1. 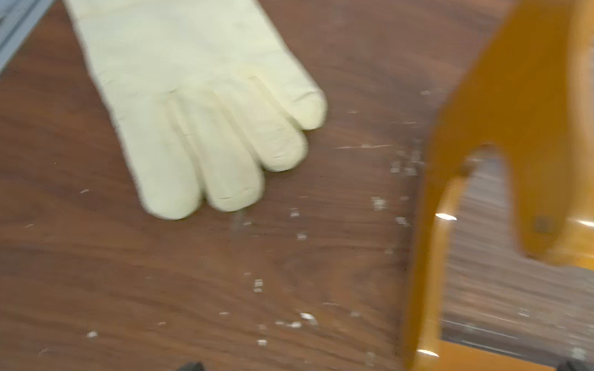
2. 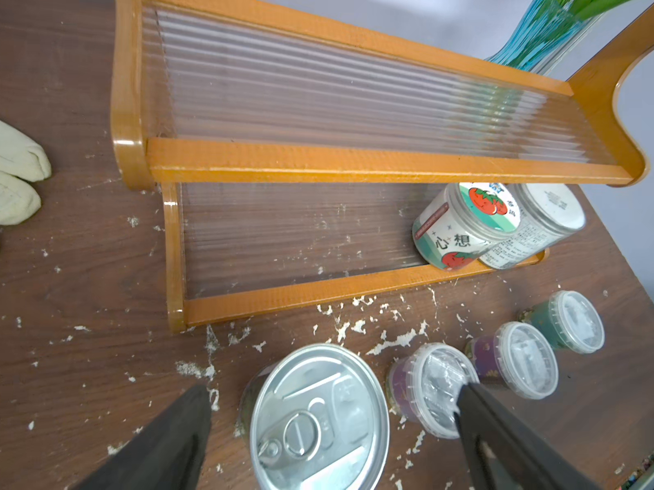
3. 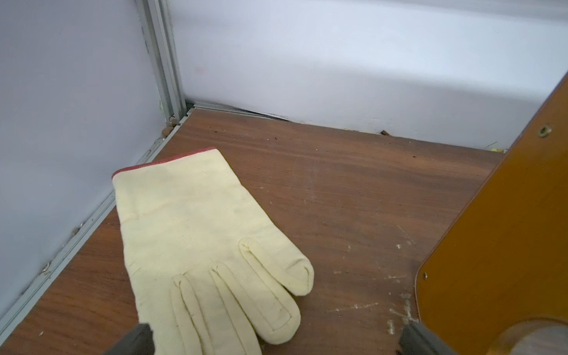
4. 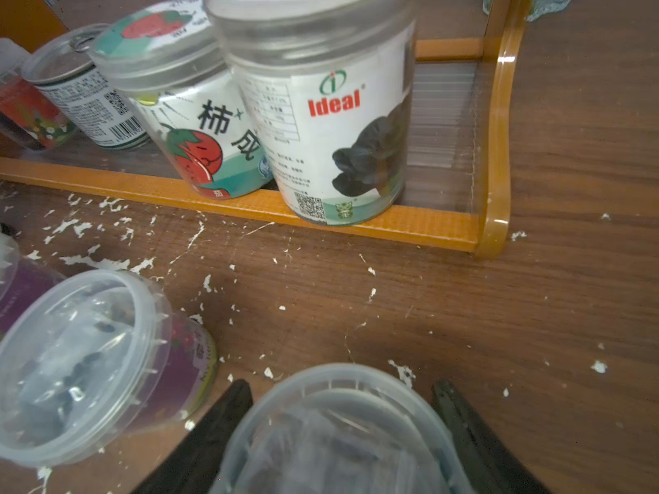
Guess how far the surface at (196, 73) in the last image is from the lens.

13.4 centimetres

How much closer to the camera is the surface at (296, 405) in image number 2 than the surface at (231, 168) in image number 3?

18.5 centimetres

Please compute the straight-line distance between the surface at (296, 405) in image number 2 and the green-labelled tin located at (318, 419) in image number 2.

1.4 centimetres

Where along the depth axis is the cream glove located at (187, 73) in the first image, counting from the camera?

29.6 centimetres

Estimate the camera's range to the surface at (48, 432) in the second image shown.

19.3 centimetres

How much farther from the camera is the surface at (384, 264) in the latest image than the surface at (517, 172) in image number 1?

3.0 centimetres

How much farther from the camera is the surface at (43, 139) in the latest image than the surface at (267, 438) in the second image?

13.4 centimetres

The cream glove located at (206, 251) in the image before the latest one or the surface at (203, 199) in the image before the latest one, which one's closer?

the cream glove located at (206, 251) in the image before the latest one

